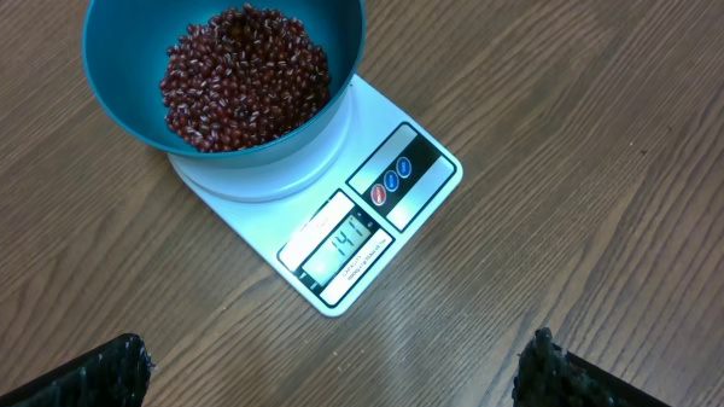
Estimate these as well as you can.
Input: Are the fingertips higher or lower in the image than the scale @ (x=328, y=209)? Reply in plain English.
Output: In the image, the fingertips appear lower than the scale @ (x=328, y=209).
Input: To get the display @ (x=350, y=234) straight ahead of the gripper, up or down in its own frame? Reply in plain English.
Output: To aim directly at the display @ (x=350, y=234), the end effector must shift, in its own frame, down.
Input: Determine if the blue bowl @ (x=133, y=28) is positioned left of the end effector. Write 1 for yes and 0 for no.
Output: 1
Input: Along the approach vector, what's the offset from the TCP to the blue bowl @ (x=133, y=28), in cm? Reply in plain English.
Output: The fingertips would draw even with the blue bowl @ (x=133, y=28) after a forward move of 21.8 cm.
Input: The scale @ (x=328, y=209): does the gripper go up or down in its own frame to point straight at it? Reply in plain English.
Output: To aim directly at the scale @ (x=328, y=209), the end effector must shift, in its own frame, down.
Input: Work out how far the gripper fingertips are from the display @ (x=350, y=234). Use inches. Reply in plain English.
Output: Measured at the fingertips, my distance to the display @ (x=350, y=234) is 7.3 in.
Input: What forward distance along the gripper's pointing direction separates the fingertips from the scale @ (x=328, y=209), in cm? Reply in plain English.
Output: Only counting the approach direction, the scale @ (x=328, y=209) is forward of the fingertip plane by 18.5 cm.
